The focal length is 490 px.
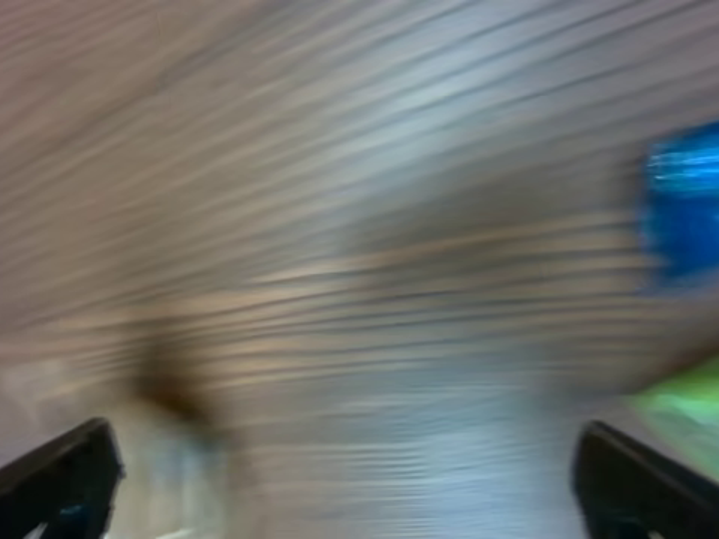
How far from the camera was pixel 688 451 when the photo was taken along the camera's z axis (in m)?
0.206

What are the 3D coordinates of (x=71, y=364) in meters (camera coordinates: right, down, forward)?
(-0.163, 0.054, 0.268)

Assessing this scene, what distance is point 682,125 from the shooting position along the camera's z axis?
0.179 metres

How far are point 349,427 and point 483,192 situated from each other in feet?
0.421

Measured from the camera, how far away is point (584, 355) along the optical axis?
207mm

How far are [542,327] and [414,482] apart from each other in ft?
0.326

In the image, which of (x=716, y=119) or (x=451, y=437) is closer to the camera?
(x=716, y=119)

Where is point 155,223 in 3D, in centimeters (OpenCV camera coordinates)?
(-10.1, -2.2, 23.5)

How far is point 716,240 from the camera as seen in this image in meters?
0.182

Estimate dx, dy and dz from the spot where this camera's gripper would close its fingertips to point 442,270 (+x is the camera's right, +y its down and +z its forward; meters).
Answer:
(0.039, -0.034, 0.116)

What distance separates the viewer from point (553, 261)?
0.657ft

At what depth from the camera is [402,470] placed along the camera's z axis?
0.238 m

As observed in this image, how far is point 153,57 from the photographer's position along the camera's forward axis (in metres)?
0.215

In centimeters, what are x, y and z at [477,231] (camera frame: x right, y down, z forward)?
(4.9, -1.6, 20.4)

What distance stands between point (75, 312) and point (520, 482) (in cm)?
24.3

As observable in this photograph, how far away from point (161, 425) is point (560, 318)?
0.213 metres

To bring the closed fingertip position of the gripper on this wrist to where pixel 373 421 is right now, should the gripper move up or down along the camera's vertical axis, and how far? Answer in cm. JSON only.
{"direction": "down", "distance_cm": 3.9}

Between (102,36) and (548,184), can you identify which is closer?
(548,184)

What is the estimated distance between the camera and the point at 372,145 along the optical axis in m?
0.204

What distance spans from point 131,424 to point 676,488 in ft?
0.888

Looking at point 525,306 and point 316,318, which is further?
point 316,318

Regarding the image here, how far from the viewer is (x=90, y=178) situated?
23.7 cm

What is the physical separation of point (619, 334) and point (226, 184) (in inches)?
7.13

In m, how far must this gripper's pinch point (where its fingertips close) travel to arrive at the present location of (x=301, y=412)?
0.154

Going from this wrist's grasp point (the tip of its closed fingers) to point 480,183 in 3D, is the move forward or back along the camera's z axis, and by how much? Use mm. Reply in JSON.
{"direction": "forward", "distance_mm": 104}
